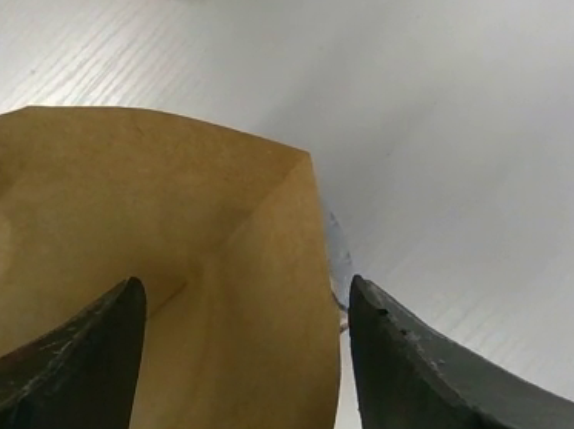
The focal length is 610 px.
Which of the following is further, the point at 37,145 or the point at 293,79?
the point at 293,79

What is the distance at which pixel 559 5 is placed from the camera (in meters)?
0.277

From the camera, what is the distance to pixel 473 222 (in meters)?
0.280

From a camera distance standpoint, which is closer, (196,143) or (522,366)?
(196,143)

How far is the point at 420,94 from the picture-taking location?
0.283m

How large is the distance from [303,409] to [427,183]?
0.191m

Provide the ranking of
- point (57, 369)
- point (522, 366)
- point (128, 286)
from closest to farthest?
point (57, 369)
point (128, 286)
point (522, 366)

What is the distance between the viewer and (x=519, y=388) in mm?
85

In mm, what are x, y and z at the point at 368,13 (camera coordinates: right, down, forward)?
(38, -95, 285)

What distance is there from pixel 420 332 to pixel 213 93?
8.24 inches

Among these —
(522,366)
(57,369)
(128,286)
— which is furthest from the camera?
(522,366)

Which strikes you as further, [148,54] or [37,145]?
[148,54]

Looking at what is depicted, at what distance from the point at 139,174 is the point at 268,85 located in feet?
0.613

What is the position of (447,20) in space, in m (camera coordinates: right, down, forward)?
(0.074, -0.090, 0.282)

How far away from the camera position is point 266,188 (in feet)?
0.363

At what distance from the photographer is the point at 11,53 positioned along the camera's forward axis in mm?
303

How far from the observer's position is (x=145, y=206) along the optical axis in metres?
0.119

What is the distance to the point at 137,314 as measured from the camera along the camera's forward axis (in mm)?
137

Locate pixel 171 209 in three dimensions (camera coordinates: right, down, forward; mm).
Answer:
(-23, -1, 119)

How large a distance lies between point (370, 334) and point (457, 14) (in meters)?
0.205

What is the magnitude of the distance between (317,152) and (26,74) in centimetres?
15.4

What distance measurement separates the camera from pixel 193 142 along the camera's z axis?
106 mm

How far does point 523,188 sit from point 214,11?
168 millimetres
